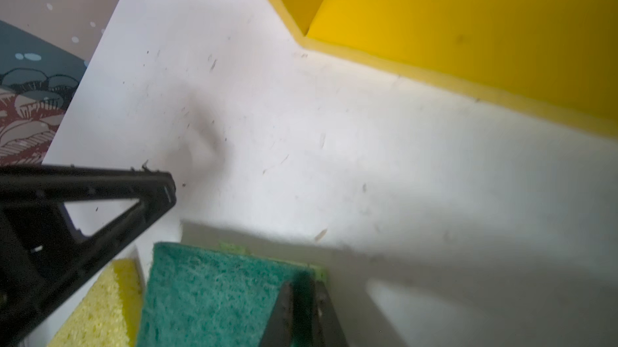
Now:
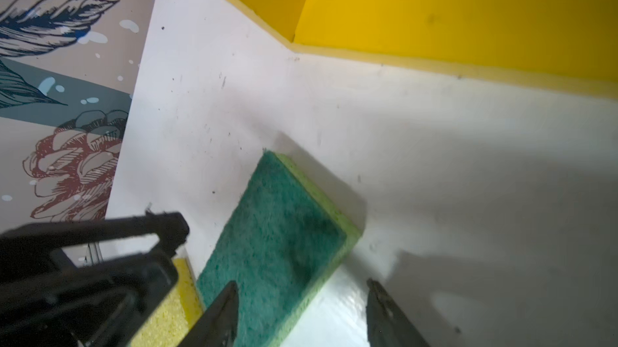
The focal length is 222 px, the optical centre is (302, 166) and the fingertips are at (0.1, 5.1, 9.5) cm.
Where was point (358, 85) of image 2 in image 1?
[371, 92]
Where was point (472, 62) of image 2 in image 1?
[498, 88]
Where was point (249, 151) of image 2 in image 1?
[236, 144]
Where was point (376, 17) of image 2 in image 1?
[401, 27]
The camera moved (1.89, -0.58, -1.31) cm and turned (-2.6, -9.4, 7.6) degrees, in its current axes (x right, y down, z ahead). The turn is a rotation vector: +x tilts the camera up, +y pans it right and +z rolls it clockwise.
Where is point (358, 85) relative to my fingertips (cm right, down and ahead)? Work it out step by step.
In image 1: (371, 92)
Lens distortion: small
Without the rotation = (371, 92) rotated by (2.6, 9.4, -7.6) degrees = (403, 64)
Shift in x = 403 - 358 = 45 px
Pixels from centre = 403 - 302 = 101 px
Depth = (focal length * move right - pixels from centre * move ahead) / shift = (222 * 1.89 - 101 * (-1.31)) / 45 = (419.58 - (-132.31)) / 45 = 551.89 / 45 = 12.3 cm
Right of the camera: about 3.1 cm
Down from the camera: about -4.2 cm
Offset = (right, down, depth) - fingertips = (3.1, -4.2, 12.3) - (0.1, 5.1, 9.5) = (3.0, -9.3, 2.8) cm
Between the fingers? no
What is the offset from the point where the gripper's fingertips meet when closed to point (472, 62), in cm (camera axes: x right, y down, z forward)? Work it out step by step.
In image 1: (498, 88)
Lens distortion: small
Without the rotation = (498, 88) rotated by (2.6, 9.4, -7.6) degrees = (564, 27)
Shift in x = 564 - 472 = 92 px
Pixels from centre = 564 - 302 = 262 px
Depth = (focal length * move right - pixels from centre * move ahead) / shift = (222 * 1.89 - 262 * (-1.31)) / 92 = (419.58 - (-343.22)) / 92 = 762.8 / 92 = 8.3 cm
Right of the camera: about 6.4 cm
Down from the camera: about -3.6 cm
Offset = (right, down, depth) - fingertips = (6.4, -3.6, 8.3) - (0.1, 5.1, 9.5) = (6.3, -8.7, -1.2) cm
Between the fingers? no
